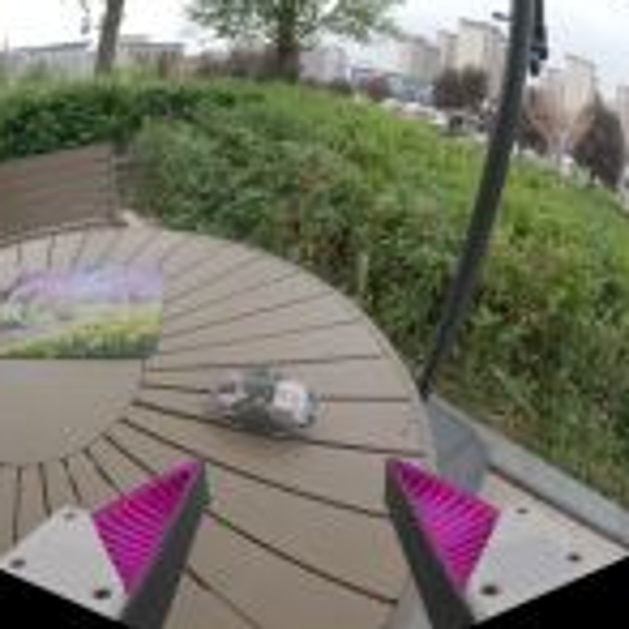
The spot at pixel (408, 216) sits 1710mm from the camera.
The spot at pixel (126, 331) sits 407mm from the camera.
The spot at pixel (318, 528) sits 253mm from the camera.
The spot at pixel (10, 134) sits 2154mm from the camera.
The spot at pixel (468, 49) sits 3601mm from the camera.
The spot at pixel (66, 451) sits 259mm from the camera.
